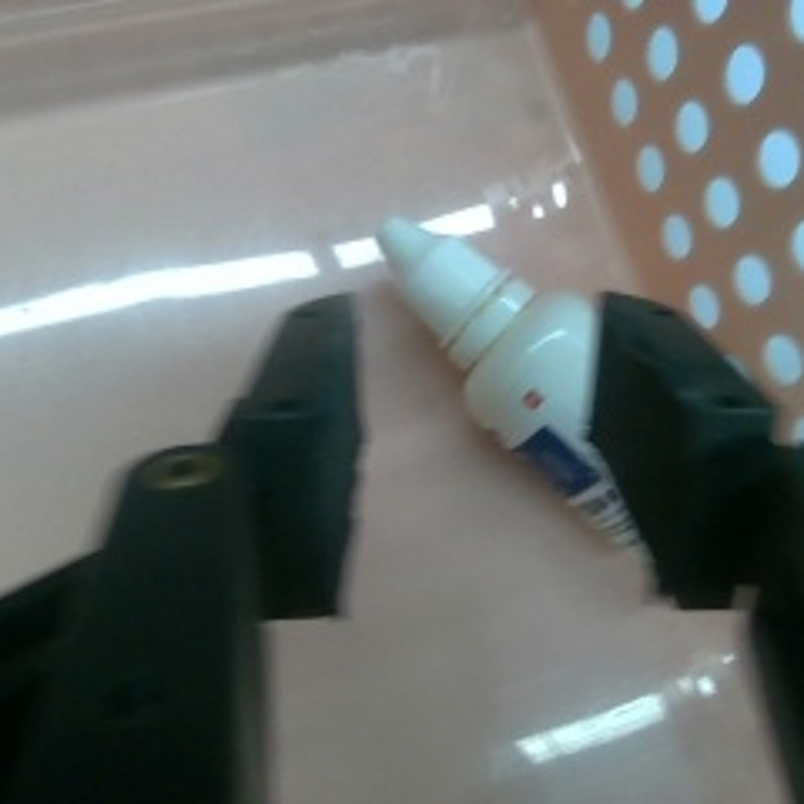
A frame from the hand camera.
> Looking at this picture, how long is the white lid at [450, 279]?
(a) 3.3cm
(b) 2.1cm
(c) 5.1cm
a
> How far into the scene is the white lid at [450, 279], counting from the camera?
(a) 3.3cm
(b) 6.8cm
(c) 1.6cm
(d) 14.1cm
d
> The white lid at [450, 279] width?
1.6cm.
